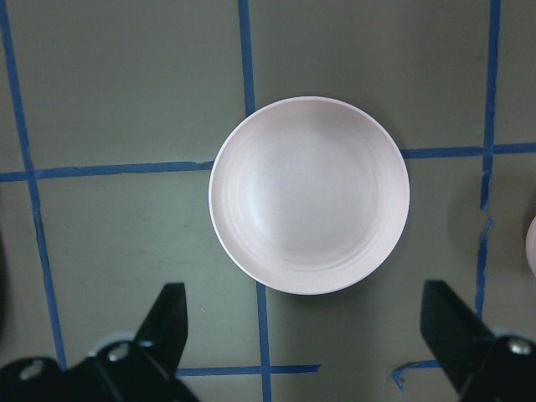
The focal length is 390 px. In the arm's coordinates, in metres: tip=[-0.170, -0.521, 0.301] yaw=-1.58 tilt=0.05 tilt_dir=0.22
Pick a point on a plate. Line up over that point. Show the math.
Plate: pixel (310, 184)
Spot straight below the gripper: (294, 197)
Offset right in the image ≈ 0.017 m
Offset up in the image ≈ 0.013 m
Image right, in the arm's axes = (cos(yaw), sin(yaw)) = (cos(-1.58), sin(-1.58)) = (-0.009, -1.000)
Image up, in the arm's axes = (-sin(yaw), cos(yaw)) = (1.000, -0.009)
Move = offset right × image right + offset up × image up = 0.017 × (-0.009, -1.000) + 0.013 × (1.000, -0.009) = (0.013, -0.017) m
Target = tip + move = (-0.170, -0.521) + (0.013, -0.017) = (-0.157, -0.538) m
Length of the move = √(0.013² + (-0.017)²) = 0.021 m
Lined up before moving (within 0.02 m)? 0.021 ≥ 0.02, so no
